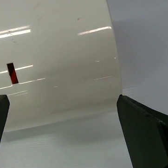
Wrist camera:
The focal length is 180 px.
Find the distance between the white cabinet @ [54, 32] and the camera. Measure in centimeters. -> 16.9 cm
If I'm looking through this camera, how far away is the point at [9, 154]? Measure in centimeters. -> 39.8 cm
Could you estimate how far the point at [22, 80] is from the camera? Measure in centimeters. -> 17.2 cm
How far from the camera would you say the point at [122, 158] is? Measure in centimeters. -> 38.2 cm
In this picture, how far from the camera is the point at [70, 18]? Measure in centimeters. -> 16.9 cm
